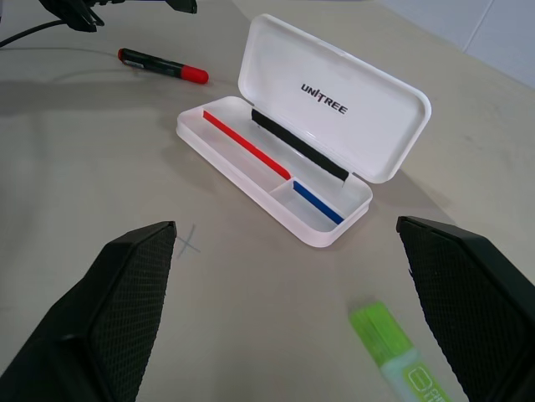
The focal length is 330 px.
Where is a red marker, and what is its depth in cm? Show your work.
Position in the image: (162, 66)
Opposite edges: (118, 54), (208, 79)
Span in pixels = √((208 − 118)² + (79 − 54)²) = 93 px
Actual span ≈ 11.5 cm
Depth = focal length × actual span / span in pixels = 330 × 11.5 / 93 = 40.8 cm
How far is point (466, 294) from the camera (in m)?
0.07
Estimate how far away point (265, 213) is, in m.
0.26
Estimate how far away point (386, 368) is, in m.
0.19
